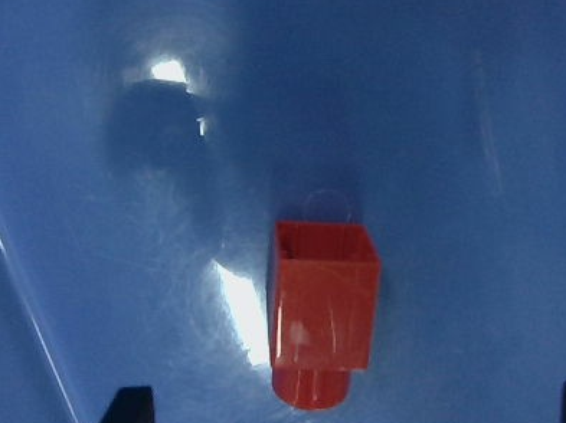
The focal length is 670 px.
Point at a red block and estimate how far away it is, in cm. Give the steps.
Position in the image: (326, 314)
Edges: (316, 410), (329, 220)
Size in pixels = √((329 - 316)² + (410 - 220)²) = 190 px
True size ≈ 6.2 cm
Distance = focal length × true size / size in pixels = 670 × 6.2 / 190 = 21.9 cm
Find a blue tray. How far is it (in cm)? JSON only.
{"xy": [10, 58], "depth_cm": 20.5}
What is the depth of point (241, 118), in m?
0.217
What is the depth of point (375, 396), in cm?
25.0
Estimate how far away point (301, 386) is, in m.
0.216
